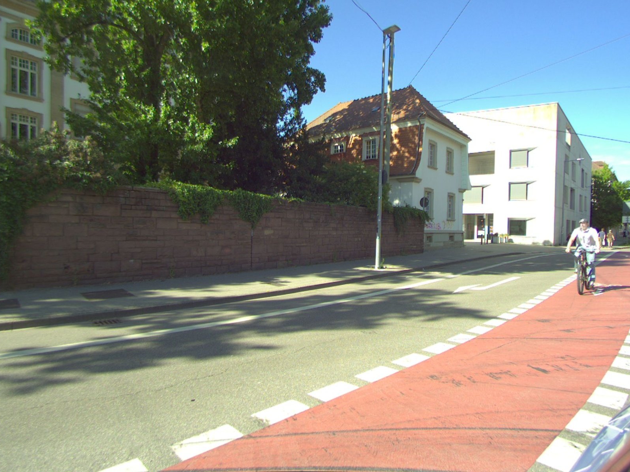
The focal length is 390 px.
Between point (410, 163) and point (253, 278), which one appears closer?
point (253, 278)

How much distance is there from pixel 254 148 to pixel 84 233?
803 centimetres

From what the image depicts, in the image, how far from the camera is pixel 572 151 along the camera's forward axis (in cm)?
4441

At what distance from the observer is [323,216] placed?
15593 mm

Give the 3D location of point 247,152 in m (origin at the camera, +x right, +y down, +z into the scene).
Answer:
(-2.73, -3.26, 15.68)

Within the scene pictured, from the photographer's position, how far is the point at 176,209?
1075 cm

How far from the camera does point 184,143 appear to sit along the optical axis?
1303 cm

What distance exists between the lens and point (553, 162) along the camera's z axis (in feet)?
128

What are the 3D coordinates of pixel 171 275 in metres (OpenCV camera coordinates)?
(-3.97, 1.06, 10.68)

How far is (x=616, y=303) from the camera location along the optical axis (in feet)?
27.8

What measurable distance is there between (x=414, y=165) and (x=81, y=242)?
18.7 metres

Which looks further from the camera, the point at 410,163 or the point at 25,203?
the point at 410,163

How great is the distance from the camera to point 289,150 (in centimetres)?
1852

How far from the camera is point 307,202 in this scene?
48.8 feet

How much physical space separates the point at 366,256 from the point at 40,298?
43.2ft

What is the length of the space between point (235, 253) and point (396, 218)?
405 inches

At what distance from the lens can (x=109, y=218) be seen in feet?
31.3

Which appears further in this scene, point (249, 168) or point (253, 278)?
point (249, 168)

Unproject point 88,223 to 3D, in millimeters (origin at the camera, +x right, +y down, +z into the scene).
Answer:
(-5444, -285, 9221)

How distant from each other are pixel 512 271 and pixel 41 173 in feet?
49.4

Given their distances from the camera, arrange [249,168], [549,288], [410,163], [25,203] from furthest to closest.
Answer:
[410,163], [249,168], [549,288], [25,203]

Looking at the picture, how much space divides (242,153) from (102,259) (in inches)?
304

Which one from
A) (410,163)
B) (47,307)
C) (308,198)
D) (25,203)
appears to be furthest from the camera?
(410,163)
